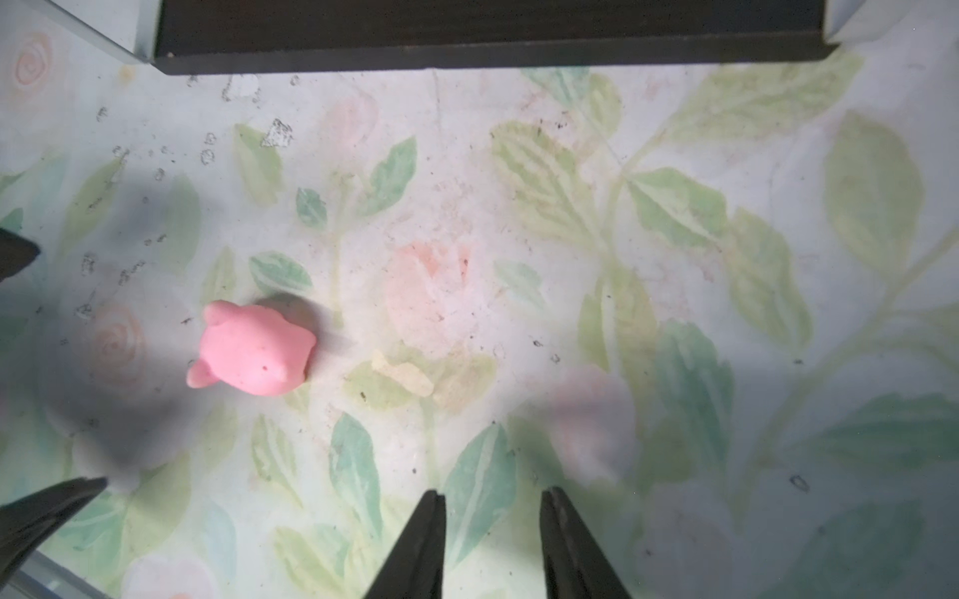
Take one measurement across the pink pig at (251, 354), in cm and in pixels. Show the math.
Real span ≈ 3.2 cm
Edges: (247, 392), (258, 305)
Span in pixels = √((258 − 247)² + (392 − 305)²) = 88 px
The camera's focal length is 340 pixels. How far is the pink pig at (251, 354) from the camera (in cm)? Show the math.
Distance = focal length × real span ÷ span in pixels = 340 × 3.2 ÷ 88 = 12.4 cm
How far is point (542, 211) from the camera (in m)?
0.13
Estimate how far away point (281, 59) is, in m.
0.15
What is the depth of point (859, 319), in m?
0.11
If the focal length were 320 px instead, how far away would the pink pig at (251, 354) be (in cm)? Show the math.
Distance = focal length × real span ÷ span in pixels = 320 × 3.2 ÷ 88 = 11.6 cm
